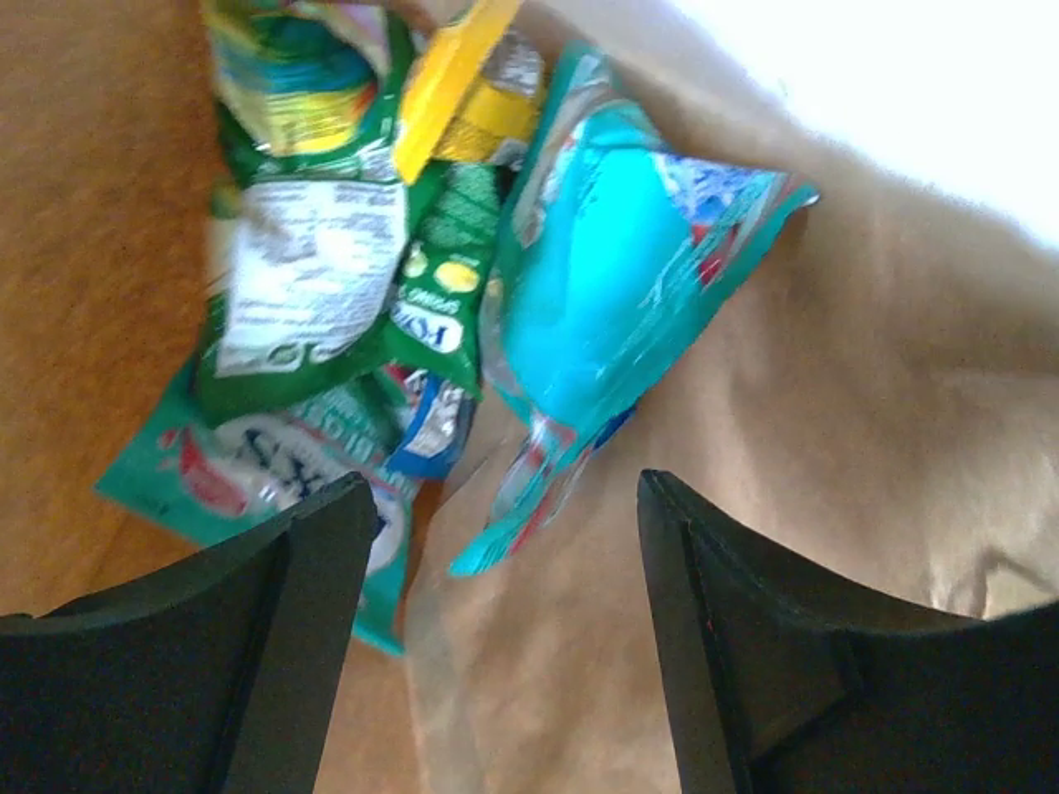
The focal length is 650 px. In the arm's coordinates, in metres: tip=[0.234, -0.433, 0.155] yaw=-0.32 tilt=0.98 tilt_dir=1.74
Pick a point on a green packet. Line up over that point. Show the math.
Green packet: pixel (201, 480)
Where the gripper would land: (560, 472)
Error right in the image ~ -0.126 m
Error up in the image ~ -0.010 m
Image right, in the arm's axes = (cos(yaw), sin(yaw)) = (cos(-0.32), sin(-0.32)) = (0.949, -0.315)
Image up, in the arm's axes = (-sin(yaw), cos(yaw)) = (0.315, 0.949)
Move = error right * image right + error up * image up = -0.126 * (0.949, -0.315) + (-0.010) * (0.315, 0.949) = (-0.123, 0.030) m
Goal = tip + move = (0.234, -0.433) + (-0.123, 0.030) = (0.111, -0.403) m
Length of the move = sqrt((-0.123)**2 + 0.030**2) = 0.127 m
Lined up before moving (within 0.02 m)? 0.127 >= 0.02, so no
